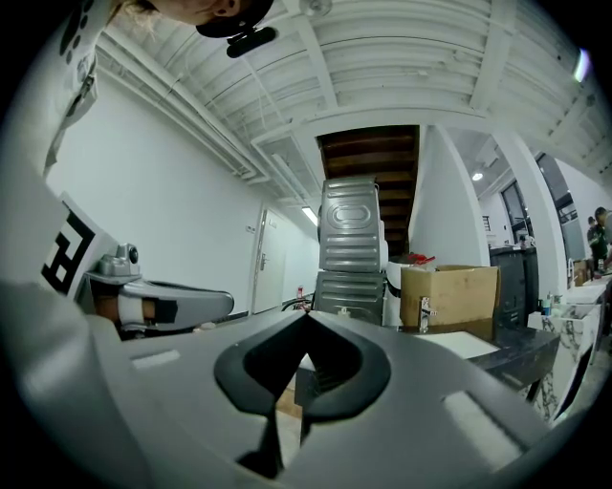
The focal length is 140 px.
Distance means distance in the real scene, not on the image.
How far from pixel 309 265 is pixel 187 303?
4.718m

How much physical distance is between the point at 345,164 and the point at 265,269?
86.81 inches

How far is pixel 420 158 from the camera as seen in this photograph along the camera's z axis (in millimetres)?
1404

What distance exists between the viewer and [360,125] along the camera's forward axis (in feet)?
4.008

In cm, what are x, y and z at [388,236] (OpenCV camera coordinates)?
(142.5, -10.7, 234.9)

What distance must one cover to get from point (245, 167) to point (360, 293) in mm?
2206

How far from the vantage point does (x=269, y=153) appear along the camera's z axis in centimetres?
174.0

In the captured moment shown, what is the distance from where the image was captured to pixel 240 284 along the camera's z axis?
6.949 ft

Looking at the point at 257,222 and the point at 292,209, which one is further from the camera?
the point at 292,209

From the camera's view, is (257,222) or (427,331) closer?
(427,331)

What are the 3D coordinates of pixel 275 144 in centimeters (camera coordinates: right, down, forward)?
(-45.1, -138.5, 179.0)

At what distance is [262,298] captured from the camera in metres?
2.530

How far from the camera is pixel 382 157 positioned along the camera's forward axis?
1548 millimetres

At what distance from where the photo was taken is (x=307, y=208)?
3.142 metres

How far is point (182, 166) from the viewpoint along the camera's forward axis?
1224mm

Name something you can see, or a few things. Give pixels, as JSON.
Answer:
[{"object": "cardboard box", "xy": [449, 287]}]

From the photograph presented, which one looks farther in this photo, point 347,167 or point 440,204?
point 347,167

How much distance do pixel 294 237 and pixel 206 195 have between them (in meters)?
2.421
